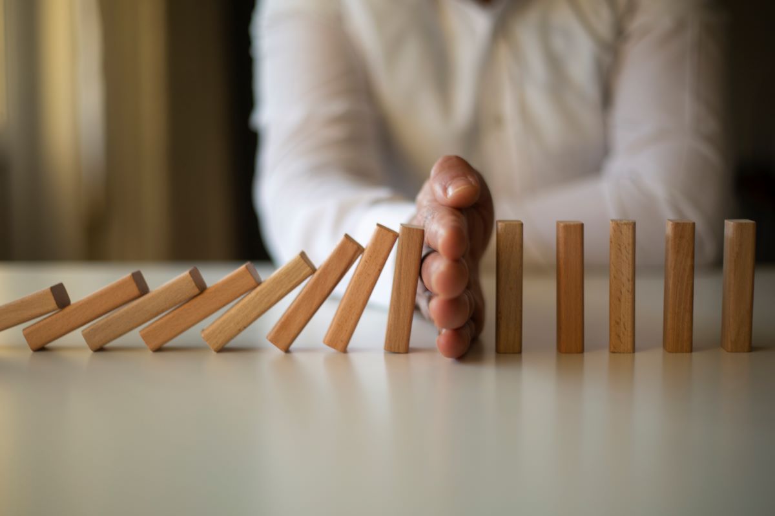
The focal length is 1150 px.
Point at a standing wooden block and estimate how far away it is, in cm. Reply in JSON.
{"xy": [739, 284], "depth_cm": 65.2}
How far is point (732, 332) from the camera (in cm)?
65.7
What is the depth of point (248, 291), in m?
0.677
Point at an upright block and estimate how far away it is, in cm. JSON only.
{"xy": [679, 287], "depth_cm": 65.4}
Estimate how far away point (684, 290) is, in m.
0.653
